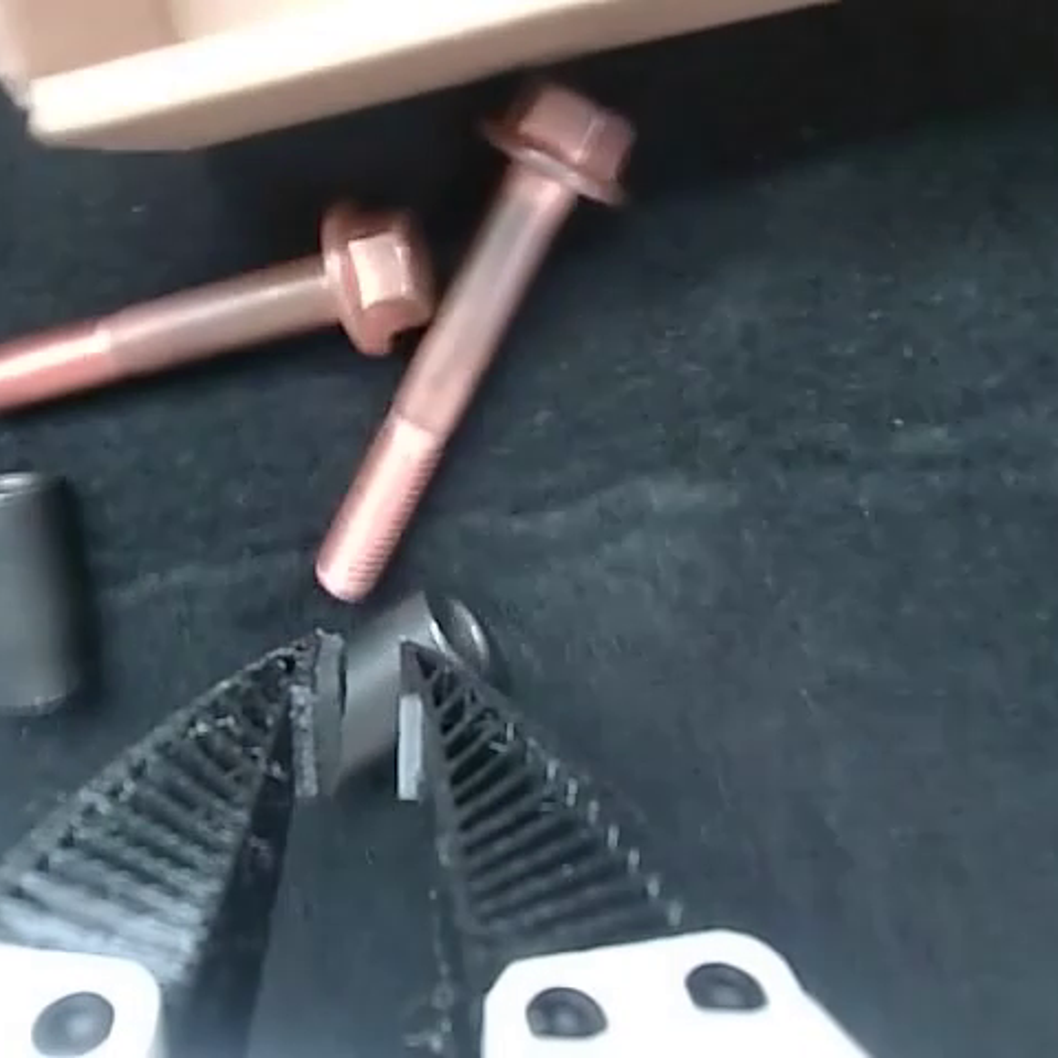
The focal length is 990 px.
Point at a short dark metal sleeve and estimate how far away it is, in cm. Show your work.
Position in the image: (14, 589)
Edges: (5, 472), (46, 713)
Size in pixels = sqrt((46 - 5)**2 + (713 - 472)**2) = 244 px
Physical size ~ 3.9 cm
Distance = focal length * physical size / size in pixels = 990 * 3.9 / 244 = 15.8 cm
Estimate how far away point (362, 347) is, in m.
0.135
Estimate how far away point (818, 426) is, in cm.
13.8
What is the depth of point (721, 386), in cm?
13.9
